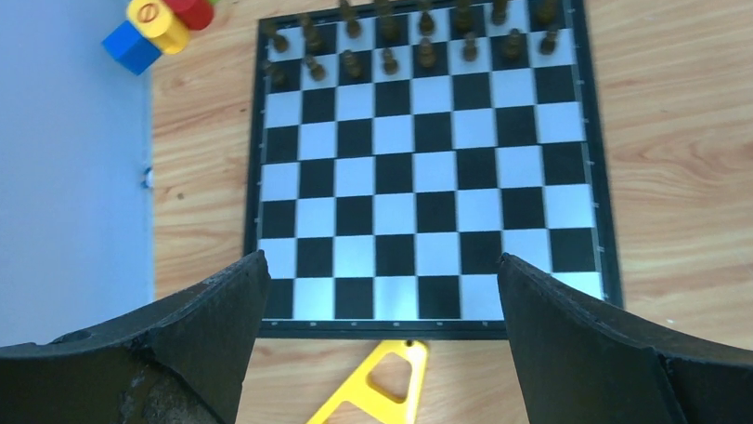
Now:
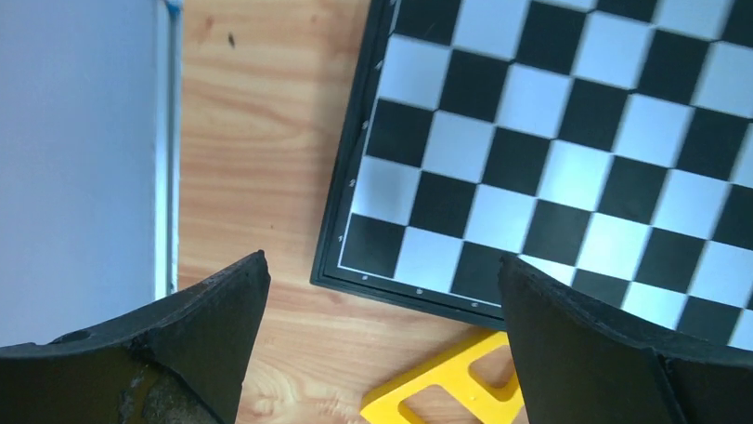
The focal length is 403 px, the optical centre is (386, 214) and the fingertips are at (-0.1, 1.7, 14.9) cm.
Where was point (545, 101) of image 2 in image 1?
[362, 174]
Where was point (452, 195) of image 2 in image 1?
[319, 249]
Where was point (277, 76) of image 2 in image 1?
[208, 209]
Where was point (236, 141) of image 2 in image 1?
[188, 256]
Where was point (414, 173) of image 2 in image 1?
[292, 241]
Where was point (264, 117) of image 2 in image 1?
[203, 236]
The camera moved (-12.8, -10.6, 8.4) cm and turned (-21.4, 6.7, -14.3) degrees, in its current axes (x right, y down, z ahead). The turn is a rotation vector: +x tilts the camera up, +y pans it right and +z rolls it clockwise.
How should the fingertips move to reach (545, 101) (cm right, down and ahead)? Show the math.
Match in image 1: (362, 174)
Lens distortion: small
Without the rotation = (362, 174) rotated by (21.4, -6.7, 14.3) degrees = (341, -4)
Shift in x = 341 - 545 = -204 px
Pixels from centre = 341 - 386 = -45 px
Depth = (focal length * move right - pixels from centre * move ahead) / shift = (403 * (-12.8) - (-45) * 8.4) / (-204) = (-5158.4 - (-378)) / (-204) = -4780.4 / (-204) = 23.4 cm
Right of the camera = (x - centre x) * depth / focal length = (545 - 386) * 23.4 / 403 = 9.2 cm
Down from the camera = (y - centre y) * depth / focal length = (101 - 214) * 23.4 / 403 = -6.6 cm
From the fingertips = (right, down, depth) - fingertips = (9.2, -6.6, 23.4) - (-0.1, 1.7, 14.9) = (9.3, -8.3, 8.5) cm
If I closed now, would that point be between the fingertips? no
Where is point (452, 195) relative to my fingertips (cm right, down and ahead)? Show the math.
Match in image 1: (319, 249)
Lens distortion: small
Without the rotation = (319, 249) rotated by (21.4, -6.7, 14.3) degrees = (278, 70)
Shift in x = 278 - 452 = -174 px
Pixels from centre = 278 - 386 = -108 px
Depth = (focal length * move right - pixels from centre * move ahead) / shift = (403 * (-12.8) - (-108) * 8.4) / (-174) = (-5158.4 - (-907.2)) / (-174) = -4251.2 / (-174) = 24.4 cm
Right of the camera = (x - centre x) * depth / focal length = (452 - 386) * 24.4 / 403 = 4.0 cm
Down from the camera = (y - centre y) * depth / focal length = (195 - 214) * 24.4 / 403 = -1.2 cm
From the fingertips = (right, down, depth) - fingertips = (4.0, -1.2, 24.4) - (-0.1, 1.7, 14.9) = (4.1, -2.9, 9.5) cm
If I closed now, would that point be between the fingertips? no
